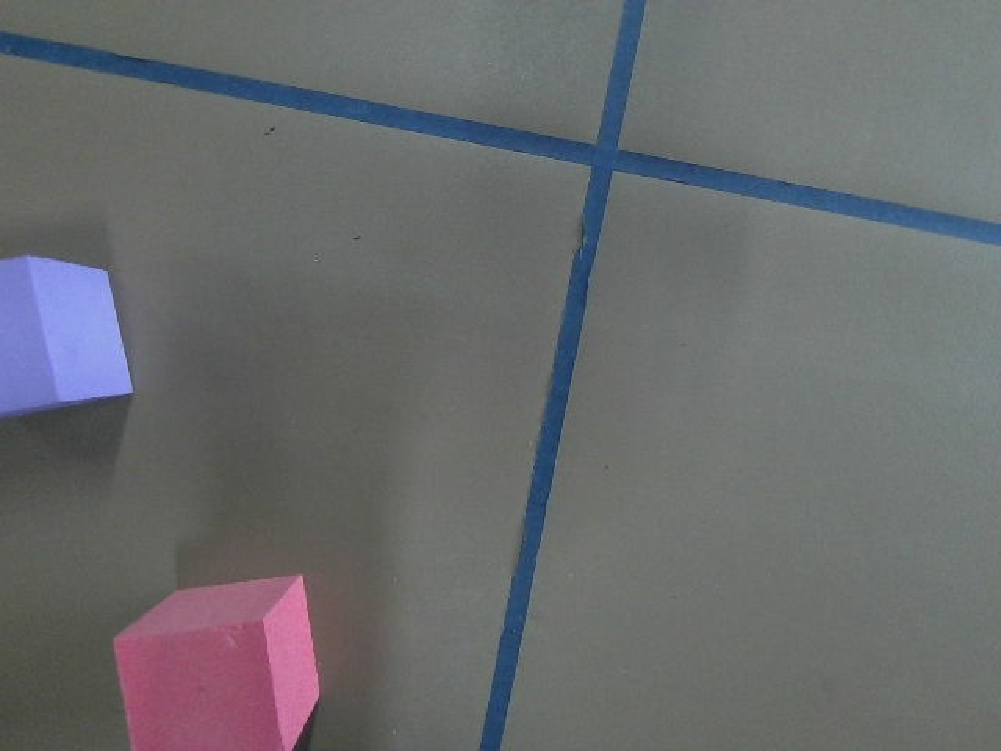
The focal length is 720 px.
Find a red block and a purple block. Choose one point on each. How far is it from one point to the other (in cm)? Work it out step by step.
Red block: pixel (216, 665), depth ~ 28.8 cm
Purple block: pixel (60, 337), depth ~ 29.4 cm
Offset across the image ~ 14.7 cm
Depth offset = 29.4 - 28.8 = 0.6 cm
Distance = sqrt(offset across the image**2 + depth offset**2) = sqrt(14.7**2 + 0.6**2) = 14.7 cm
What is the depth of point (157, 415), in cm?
34.6
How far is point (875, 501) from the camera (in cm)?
35.4
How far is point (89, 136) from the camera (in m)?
0.341
